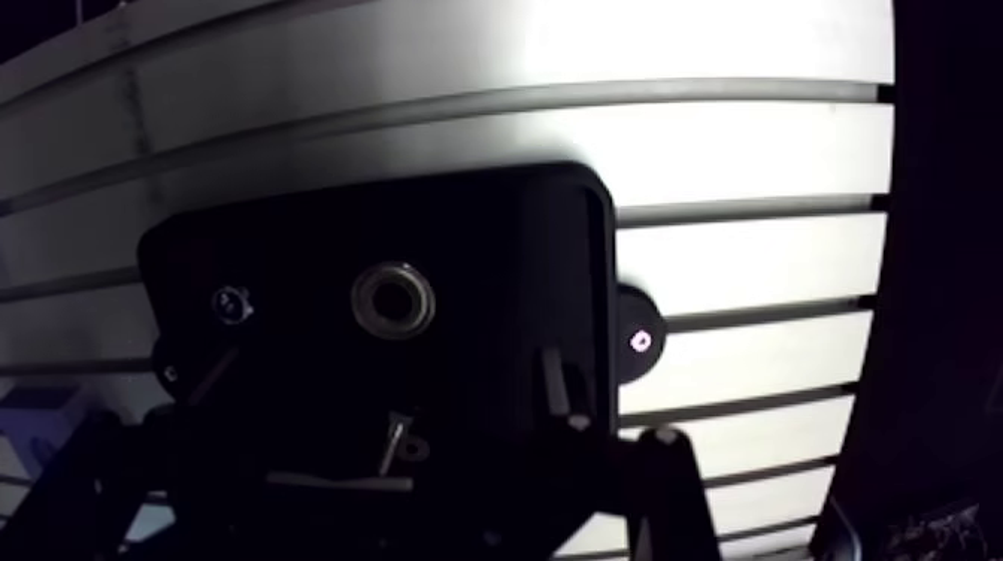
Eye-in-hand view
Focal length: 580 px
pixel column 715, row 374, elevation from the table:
0.0 cm
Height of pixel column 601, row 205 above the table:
2.0 cm
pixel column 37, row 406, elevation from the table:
2.1 cm
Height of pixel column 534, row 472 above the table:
13.2 cm
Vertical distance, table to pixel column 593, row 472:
12.2 cm
